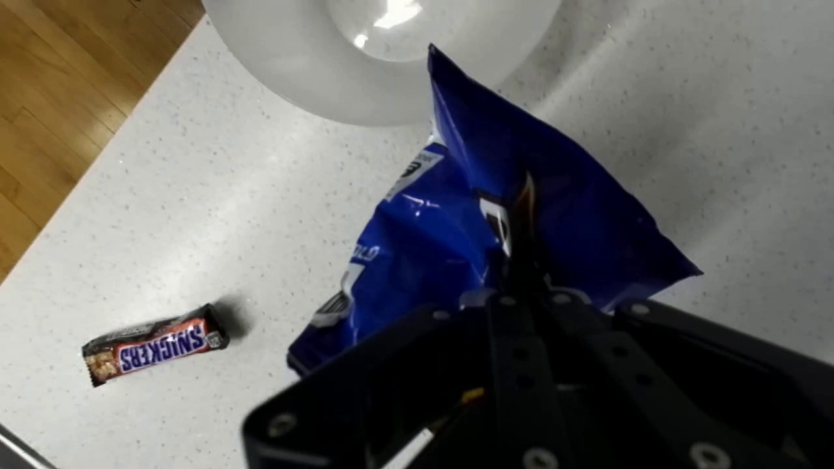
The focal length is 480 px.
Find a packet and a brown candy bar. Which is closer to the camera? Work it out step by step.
Packet: at (502, 196), depth ≈ 15.0 cm
Brown candy bar: at (143, 346), depth ≈ 35.0 cm
Depths: 15.0 < 35.0
Answer: packet
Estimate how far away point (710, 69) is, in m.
0.316
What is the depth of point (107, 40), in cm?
122.8
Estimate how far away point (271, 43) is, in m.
0.328
